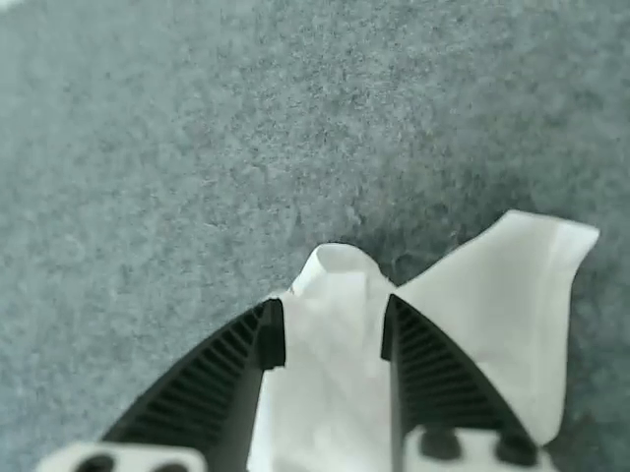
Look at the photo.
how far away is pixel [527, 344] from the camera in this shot Approximately 20.1cm.
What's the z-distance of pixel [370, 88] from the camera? I'd say 27.9cm.
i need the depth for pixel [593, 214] 22.6cm from the camera.
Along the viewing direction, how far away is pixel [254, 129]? Its depth is about 29.3cm.
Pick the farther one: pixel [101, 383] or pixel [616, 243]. My answer is pixel [101, 383].
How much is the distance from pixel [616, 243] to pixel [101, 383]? The distance is about 29.6cm.
